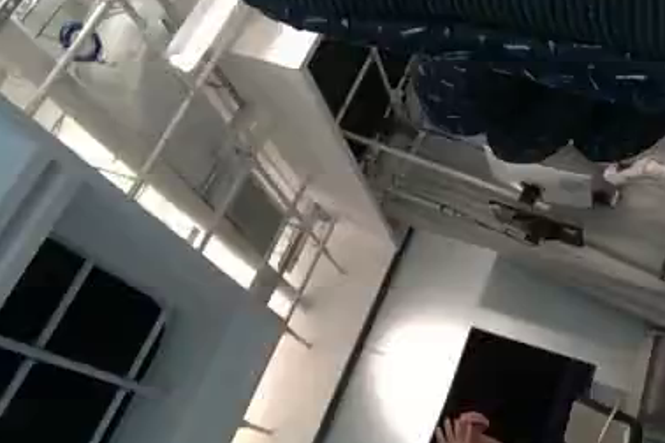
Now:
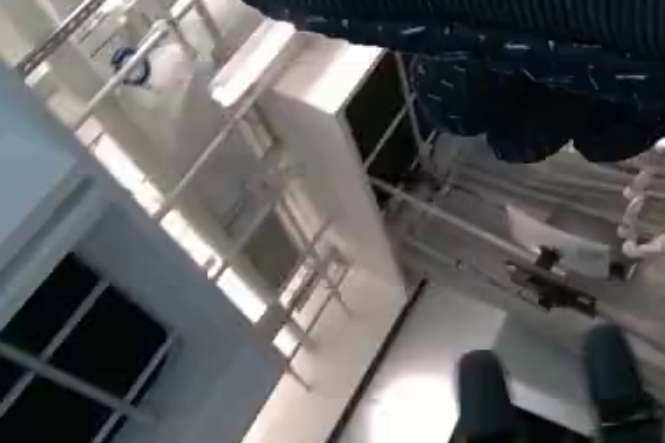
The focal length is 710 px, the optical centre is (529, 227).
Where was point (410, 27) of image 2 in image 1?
on the gripper
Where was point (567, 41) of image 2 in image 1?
on the gripper
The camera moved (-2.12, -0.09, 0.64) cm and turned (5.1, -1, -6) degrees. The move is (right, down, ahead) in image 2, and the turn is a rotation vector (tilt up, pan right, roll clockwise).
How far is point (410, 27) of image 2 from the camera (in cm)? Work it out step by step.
Same point in image 1: it moves with the camera, so can't triangulate
Estimated depth ~ 8.0 cm
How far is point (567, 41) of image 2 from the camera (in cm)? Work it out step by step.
Same point in image 1: it moves with the camera, so can't triangulate
Estimated depth ~ 7.3 cm
